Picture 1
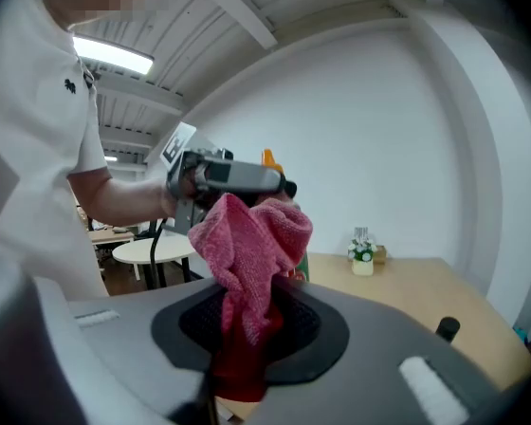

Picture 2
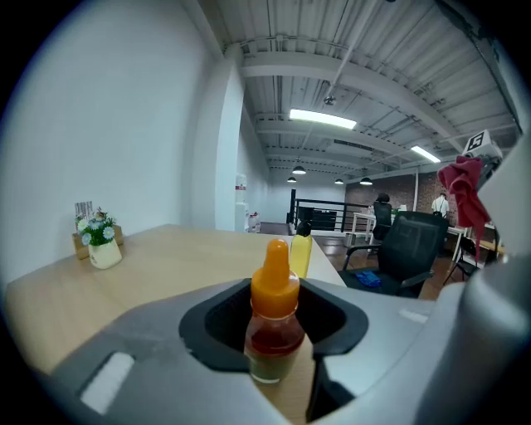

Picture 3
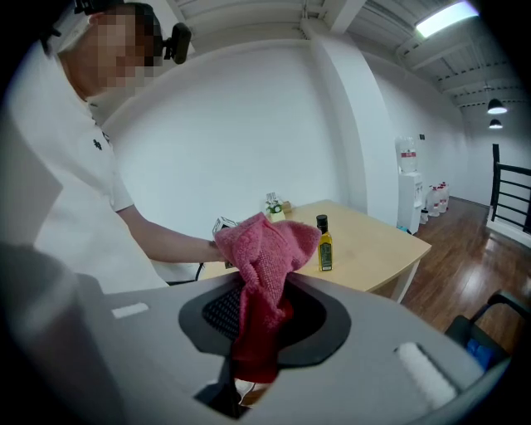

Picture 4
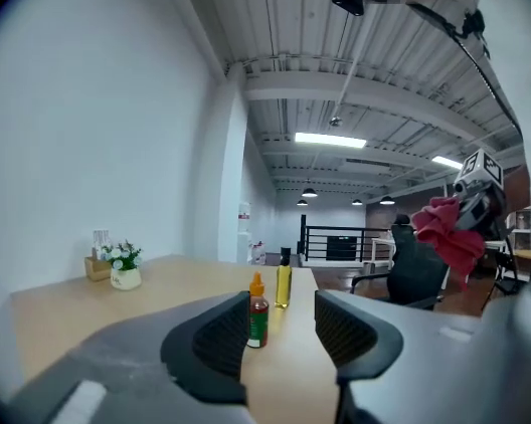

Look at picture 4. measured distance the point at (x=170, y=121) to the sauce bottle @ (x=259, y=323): 128 cm
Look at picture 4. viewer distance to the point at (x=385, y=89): 130 cm
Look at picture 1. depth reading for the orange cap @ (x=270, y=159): 17 cm
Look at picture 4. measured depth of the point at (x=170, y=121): 92 cm
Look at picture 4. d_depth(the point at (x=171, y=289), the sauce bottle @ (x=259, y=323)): 24 cm
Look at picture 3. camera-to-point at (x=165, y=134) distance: 98 cm
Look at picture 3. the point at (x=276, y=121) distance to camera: 102 cm
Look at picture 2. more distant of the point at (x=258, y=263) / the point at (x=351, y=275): the point at (x=351, y=275)
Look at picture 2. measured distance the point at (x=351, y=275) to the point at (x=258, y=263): 81 cm
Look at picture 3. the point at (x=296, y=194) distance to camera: 121 cm
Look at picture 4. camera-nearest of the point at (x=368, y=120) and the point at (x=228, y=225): the point at (x=228, y=225)
